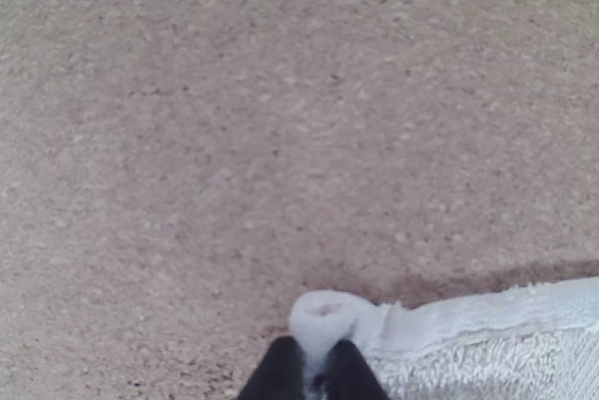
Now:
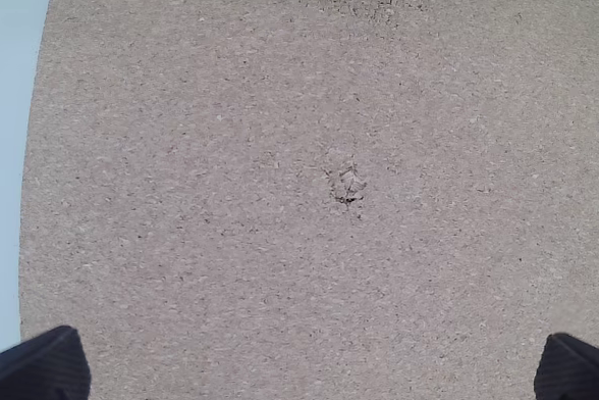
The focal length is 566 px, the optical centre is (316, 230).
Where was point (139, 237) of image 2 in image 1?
out of view
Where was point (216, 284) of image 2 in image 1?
out of view
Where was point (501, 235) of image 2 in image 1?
out of view
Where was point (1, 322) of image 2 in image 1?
out of view
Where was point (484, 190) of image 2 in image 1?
out of view
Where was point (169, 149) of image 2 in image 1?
out of view
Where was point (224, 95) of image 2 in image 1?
out of view
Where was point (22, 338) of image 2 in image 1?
out of view
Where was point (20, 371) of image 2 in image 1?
on the gripper
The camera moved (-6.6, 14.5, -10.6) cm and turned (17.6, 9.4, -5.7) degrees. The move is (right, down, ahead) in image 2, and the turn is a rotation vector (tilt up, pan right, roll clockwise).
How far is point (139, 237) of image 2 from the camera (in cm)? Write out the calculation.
Same point in image 1: out of view, so can't triangulate
Estimated depth ≈ 18.7 cm
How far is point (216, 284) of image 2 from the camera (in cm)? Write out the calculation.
Same point in image 1: out of view, so can't triangulate
Estimated depth ≈ 19.0 cm
